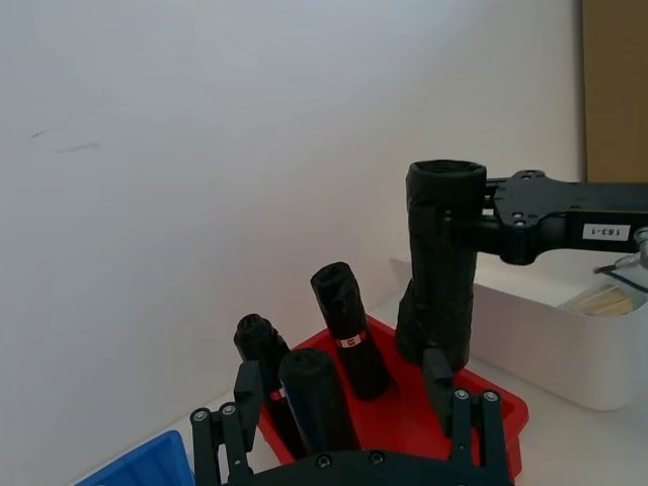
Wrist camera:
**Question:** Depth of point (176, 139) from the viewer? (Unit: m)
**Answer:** 0.456

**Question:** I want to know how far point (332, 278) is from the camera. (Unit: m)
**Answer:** 0.399

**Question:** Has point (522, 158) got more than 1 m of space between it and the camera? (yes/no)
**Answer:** no

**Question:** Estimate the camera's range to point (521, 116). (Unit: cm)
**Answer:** 72.6

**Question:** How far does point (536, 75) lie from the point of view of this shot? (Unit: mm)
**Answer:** 724

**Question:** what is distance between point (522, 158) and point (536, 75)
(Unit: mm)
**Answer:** 150

